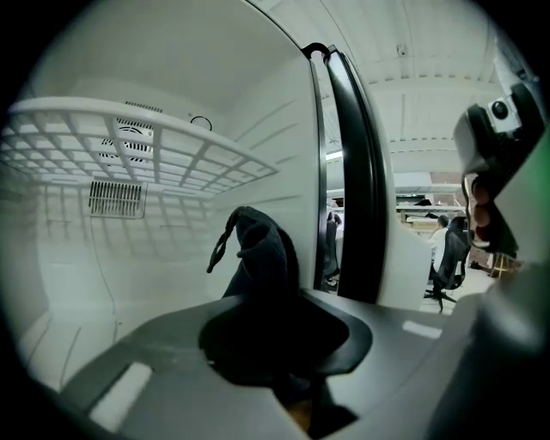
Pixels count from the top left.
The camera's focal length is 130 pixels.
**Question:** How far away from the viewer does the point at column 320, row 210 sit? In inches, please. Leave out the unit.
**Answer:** 4

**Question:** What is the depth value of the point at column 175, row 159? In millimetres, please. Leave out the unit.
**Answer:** 94

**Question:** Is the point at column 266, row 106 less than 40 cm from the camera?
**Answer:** Yes

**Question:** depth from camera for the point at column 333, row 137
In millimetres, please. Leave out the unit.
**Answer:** 2243

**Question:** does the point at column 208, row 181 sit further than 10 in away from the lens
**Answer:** No

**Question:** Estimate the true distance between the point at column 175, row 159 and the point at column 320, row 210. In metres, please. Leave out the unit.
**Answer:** 0.14

